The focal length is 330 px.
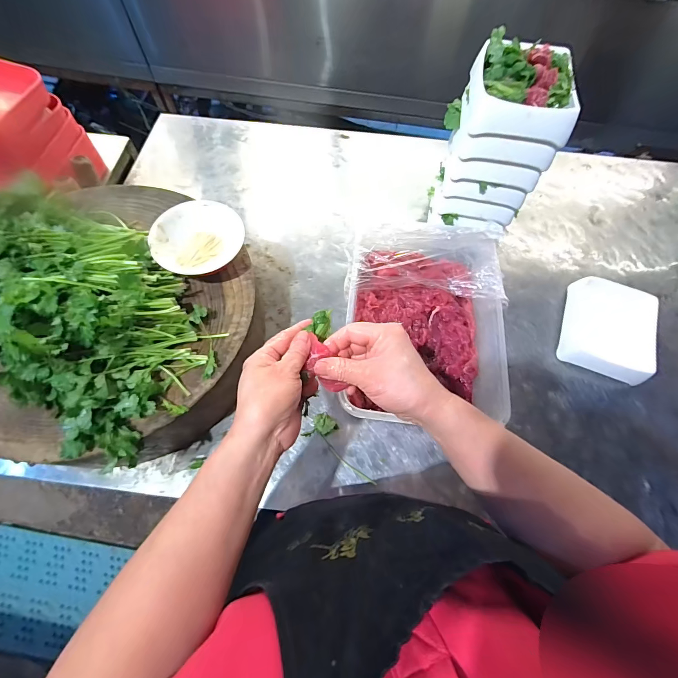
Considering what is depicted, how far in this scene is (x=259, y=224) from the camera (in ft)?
2.109

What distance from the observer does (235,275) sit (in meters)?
0.470

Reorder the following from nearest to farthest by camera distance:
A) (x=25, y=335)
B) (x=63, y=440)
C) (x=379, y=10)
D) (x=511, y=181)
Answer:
1. (x=25, y=335)
2. (x=63, y=440)
3. (x=511, y=181)
4. (x=379, y=10)

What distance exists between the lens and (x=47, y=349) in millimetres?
337

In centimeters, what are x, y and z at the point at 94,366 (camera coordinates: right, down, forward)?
(-27.3, 3.1, 36.6)

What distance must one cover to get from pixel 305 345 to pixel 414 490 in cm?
28.1

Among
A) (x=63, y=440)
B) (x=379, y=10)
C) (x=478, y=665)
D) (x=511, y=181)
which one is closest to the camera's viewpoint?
(x=478, y=665)

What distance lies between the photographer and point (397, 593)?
184 mm

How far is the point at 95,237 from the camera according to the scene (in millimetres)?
430

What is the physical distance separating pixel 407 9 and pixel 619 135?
95.4 cm

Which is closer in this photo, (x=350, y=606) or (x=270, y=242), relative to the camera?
(x=350, y=606)

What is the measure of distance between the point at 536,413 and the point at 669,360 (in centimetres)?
23.7

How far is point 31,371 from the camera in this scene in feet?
1.149

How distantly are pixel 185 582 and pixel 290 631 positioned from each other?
0.323ft

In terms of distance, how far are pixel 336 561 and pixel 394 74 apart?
186.2cm

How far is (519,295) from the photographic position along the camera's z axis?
0.582m

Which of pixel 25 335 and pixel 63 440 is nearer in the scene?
pixel 25 335

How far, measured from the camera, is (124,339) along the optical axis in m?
0.379

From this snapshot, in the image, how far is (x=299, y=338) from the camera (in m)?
0.328

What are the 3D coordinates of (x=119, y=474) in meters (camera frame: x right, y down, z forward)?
(-0.309, 0.190, 0.460)

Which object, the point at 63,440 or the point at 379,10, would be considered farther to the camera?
the point at 379,10

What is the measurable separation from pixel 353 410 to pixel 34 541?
1.349m

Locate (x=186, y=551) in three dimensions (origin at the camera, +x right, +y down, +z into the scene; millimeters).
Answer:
(-108, 151, 234)
